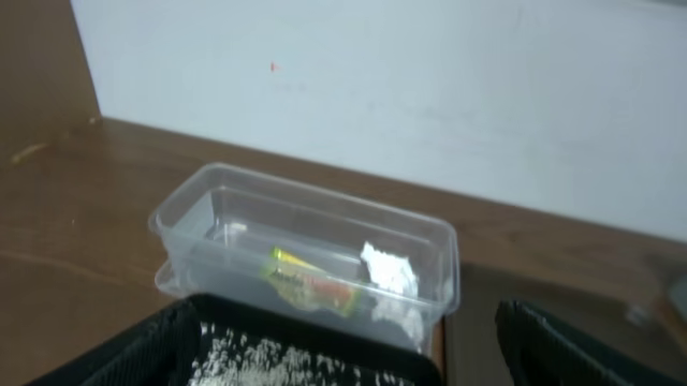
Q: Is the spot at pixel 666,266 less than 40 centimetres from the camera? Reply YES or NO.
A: NO
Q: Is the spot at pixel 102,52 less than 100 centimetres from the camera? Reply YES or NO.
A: YES
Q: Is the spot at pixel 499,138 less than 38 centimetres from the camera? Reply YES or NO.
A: NO
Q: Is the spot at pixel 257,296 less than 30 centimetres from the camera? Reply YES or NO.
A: NO
